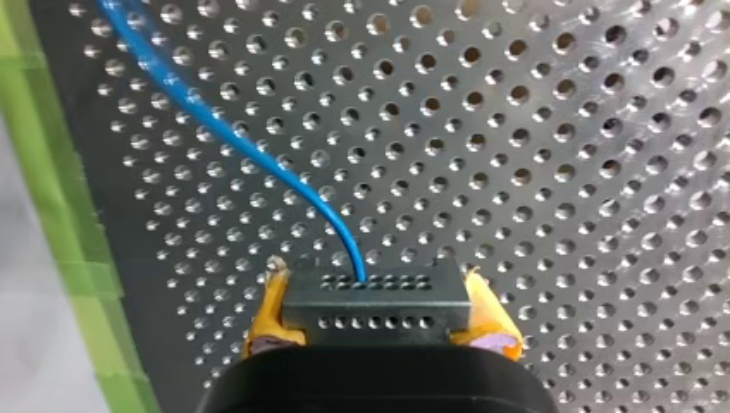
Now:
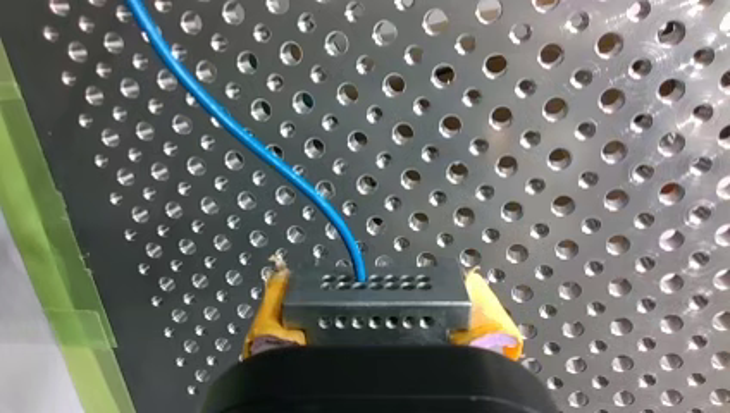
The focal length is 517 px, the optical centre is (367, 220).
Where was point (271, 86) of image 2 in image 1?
[277, 66]
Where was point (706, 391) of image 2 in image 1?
[634, 337]
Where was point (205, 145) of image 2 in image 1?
[216, 115]
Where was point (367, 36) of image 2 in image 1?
[363, 26]
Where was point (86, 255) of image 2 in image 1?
[99, 212]
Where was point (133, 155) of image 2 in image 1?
[148, 122]
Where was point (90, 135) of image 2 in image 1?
[108, 103]
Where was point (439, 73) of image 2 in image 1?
[424, 61]
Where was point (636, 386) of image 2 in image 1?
[576, 332]
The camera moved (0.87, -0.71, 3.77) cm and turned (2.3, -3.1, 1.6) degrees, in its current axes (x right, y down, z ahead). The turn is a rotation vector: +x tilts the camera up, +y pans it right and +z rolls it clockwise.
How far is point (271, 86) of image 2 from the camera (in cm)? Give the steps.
In image 1: (277, 66)
Lens distortion: small
Without the rotation = (277, 66) rotated by (-2.3, 3.1, -1.6) degrees = (303, 92)
Disparity in x = 303 - 271 = 32 px
Pixels from centre = 303 - 367 = -64 px
Depth = (focal length × move right - pixels from centre × move ahead) / disparity = (517 × 0.87 - (-64) × 3.77) / 32 = (449.79 - (-241.28)) / 32 = 691.07 / 32 = 21.6 cm
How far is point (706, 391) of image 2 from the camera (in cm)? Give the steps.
In image 1: (634, 337)
Lens distortion: small
Without the rotation = (634, 337) rotated by (-2.3, 3.1, -1.6) degrees = (677, 355)
Disparity in y = 355 - 391 = -36 px
Pixels from centre = 355 - 220 = 135 px
Depth = (focal length × move down - pixels from centre × move ahead) / disparity = (517 × (-0.71) - 135 × 3.77) / (-36) = (-367.07 - 508.95) / (-36) = -876.02 / (-36) = 24.3 cm
